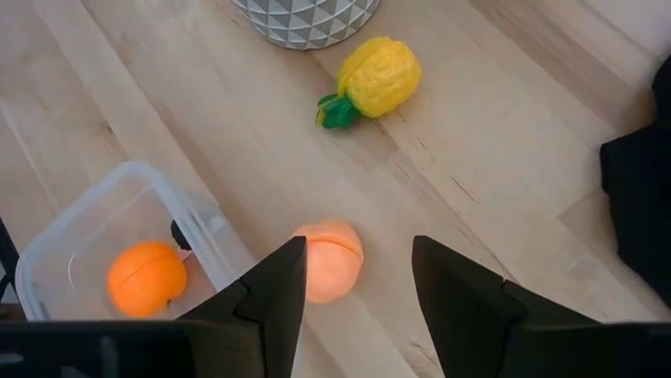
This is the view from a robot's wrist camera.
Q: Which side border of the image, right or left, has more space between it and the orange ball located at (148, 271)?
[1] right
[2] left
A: 1
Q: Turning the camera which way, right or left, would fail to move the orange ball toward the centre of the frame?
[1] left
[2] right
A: 2
